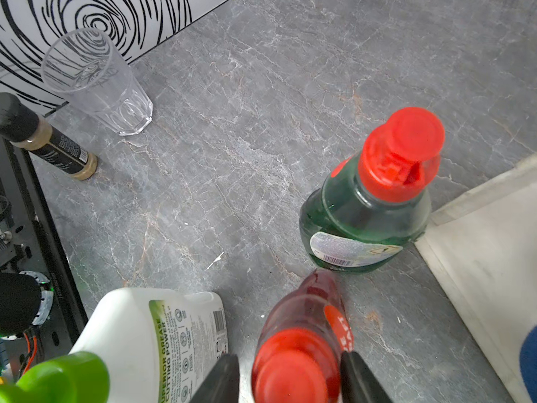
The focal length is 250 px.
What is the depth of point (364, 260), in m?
0.208
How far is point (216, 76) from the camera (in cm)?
36.4
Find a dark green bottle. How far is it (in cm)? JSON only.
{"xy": [366, 214], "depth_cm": 12.2}
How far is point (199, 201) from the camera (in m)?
0.316
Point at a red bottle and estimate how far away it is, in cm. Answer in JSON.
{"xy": [307, 335], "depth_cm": 8.5}
